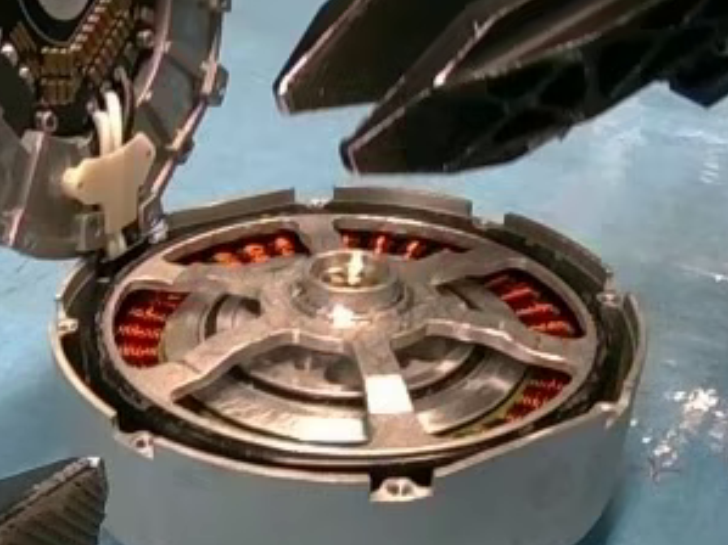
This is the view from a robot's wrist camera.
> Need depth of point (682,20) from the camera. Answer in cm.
Measured from the camera, point (682,20) is 15.3 cm away.
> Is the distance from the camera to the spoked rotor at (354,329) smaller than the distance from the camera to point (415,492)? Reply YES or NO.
NO.
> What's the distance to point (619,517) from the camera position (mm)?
Relative to the camera, point (619,517) sits at a depth of 158 mm.
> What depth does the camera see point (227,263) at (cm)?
Along the camera's viewing axis, point (227,263) is 17.6 cm out.
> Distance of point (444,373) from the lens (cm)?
Relative to the camera, point (444,373) sits at a depth of 14.2 cm.
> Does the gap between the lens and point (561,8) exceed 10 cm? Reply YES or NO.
YES.
